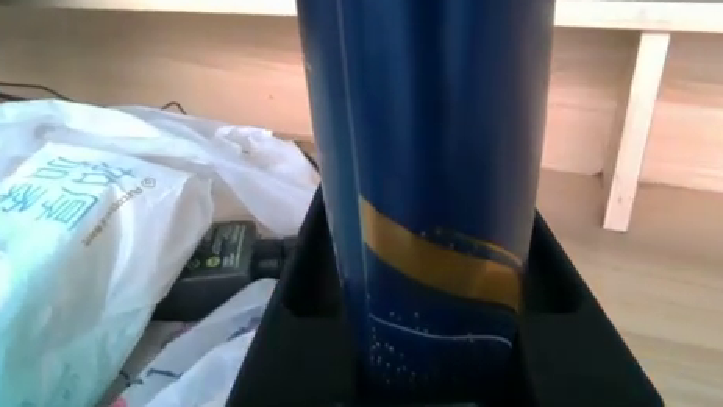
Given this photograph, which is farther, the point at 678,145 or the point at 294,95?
the point at 294,95

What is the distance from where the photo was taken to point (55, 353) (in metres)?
0.22

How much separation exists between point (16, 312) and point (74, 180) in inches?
3.46

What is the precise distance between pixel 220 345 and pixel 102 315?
59mm

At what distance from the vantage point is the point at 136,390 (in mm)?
251

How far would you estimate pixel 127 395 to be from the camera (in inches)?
9.82

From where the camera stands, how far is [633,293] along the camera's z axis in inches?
14.11

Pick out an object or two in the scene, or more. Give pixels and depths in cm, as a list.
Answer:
- tube (427,103): 5.4 cm

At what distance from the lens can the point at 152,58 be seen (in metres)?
0.65

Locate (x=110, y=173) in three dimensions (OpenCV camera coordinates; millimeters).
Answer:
(-138, -17, 284)

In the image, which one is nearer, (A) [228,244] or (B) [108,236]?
(B) [108,236]

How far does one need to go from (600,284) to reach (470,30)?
0.37 meters

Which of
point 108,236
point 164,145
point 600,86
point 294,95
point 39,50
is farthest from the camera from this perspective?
point 39,50

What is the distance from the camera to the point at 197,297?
31.4cm

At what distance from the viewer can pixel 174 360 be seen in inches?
10.42

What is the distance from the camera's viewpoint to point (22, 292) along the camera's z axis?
21.6 centimetres

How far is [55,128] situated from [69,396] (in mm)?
181

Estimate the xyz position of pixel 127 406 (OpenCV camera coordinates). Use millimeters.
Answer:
(-108, 94, 243)
